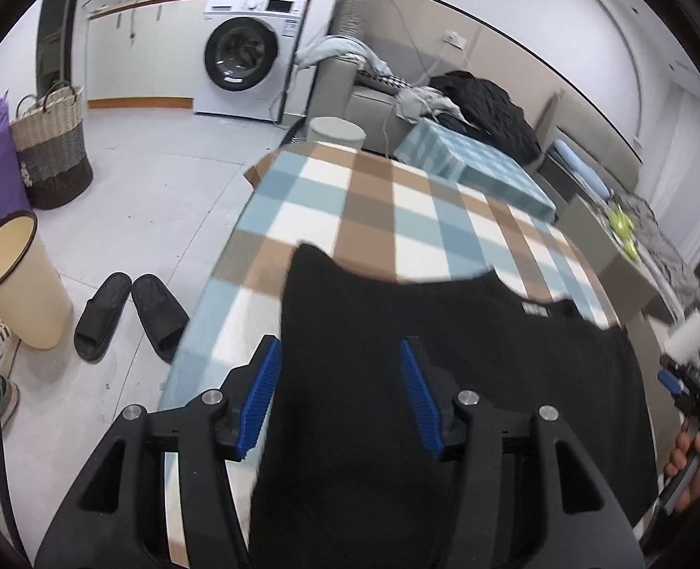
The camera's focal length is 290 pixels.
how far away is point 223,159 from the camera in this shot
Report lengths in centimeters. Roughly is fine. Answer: 132 centimetres.
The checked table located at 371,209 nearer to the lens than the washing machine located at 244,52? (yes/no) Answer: Yes.
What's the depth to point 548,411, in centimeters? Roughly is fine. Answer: 6 centimetres.
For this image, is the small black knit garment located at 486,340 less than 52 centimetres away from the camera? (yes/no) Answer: Yes.
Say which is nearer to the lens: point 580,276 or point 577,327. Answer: Point 577,327.
